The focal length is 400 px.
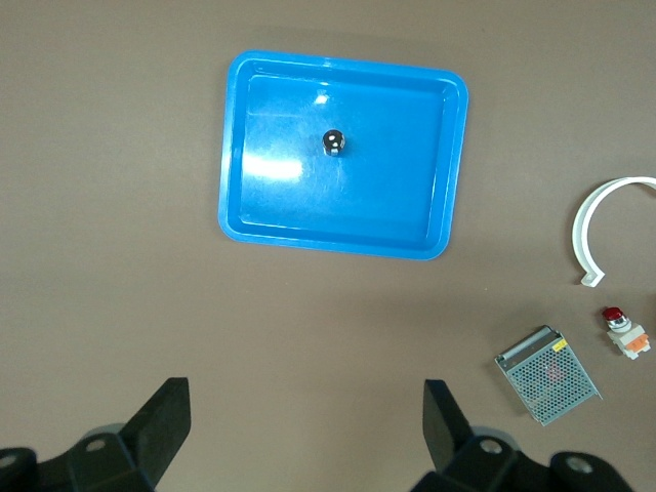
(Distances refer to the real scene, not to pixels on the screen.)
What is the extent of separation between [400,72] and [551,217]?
31.5cm

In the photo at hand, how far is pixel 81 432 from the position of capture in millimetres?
639

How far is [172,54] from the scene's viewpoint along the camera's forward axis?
0.563m

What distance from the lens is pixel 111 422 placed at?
2.091 feet

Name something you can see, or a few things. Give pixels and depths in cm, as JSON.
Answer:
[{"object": "tray", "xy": [277, 194], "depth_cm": 59.0}]

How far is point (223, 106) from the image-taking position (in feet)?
1.881

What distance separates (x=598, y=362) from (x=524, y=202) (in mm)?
289

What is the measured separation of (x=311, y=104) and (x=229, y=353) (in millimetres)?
398

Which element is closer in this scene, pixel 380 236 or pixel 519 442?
pixel 380 236

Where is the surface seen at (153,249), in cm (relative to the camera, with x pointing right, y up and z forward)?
(-27.0, 0.1, 60.0)

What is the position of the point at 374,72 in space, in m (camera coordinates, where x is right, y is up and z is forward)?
(0.059, 0.241, 0.536)

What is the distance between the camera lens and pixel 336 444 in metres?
0.646

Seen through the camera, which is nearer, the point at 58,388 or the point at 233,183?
the point at 233,183

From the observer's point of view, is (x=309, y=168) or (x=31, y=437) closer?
(x=309, y=168)

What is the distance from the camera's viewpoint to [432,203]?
590mm

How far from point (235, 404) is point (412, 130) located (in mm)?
505

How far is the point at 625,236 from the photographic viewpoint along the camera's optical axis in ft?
1.981

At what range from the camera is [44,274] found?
60.4 centimetres
